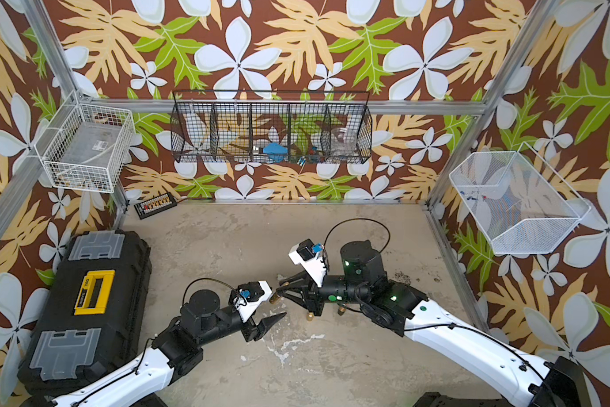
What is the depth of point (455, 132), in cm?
103.8
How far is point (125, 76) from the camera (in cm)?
89.6
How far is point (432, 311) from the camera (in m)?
0.533
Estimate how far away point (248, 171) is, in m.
1.163
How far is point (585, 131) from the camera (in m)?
0.663
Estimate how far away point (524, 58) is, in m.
0.835
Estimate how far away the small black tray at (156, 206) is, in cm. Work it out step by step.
Real size ~ 14.6 cm
Edge pixels: (136, 212), (175, 199)
Size in the image = sqrt((175 - 136)**2 + (212 - 199)**2) = 41 px
Focal length ~ 320 px
Depth = focal length * real size / size in the image = 320 * 14.6 / 41 = 114.0 cm
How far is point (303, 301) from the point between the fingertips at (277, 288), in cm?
6.9
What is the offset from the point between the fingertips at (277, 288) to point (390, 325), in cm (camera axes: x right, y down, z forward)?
18.7, 3.8, -15.6
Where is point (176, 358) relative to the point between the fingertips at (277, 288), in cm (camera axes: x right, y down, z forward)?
-18.8, 10.3, -13.4
